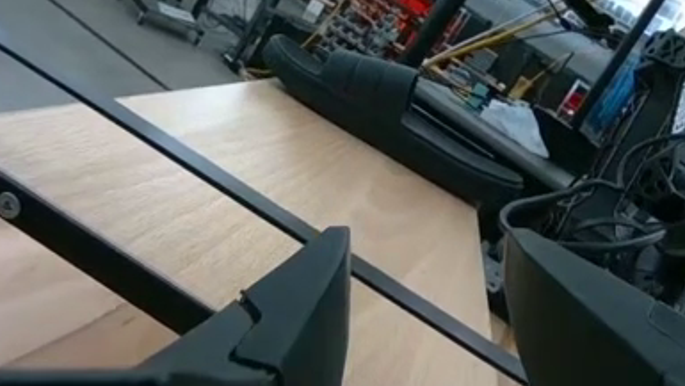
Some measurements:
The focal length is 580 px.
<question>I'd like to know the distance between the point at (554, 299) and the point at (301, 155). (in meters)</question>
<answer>approximately 0.273 meters</answer>
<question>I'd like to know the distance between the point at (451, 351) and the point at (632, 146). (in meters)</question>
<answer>approximately 0.519 meters</answer>
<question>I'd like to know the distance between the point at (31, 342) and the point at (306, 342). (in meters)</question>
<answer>approximately 0.287 meters</answer>
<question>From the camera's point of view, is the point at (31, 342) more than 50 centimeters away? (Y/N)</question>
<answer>N</answer>
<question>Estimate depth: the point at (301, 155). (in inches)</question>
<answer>approximately 13.7 inches</answer>
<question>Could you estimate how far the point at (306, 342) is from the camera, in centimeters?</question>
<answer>approximately 6.9 centimeters</answer>
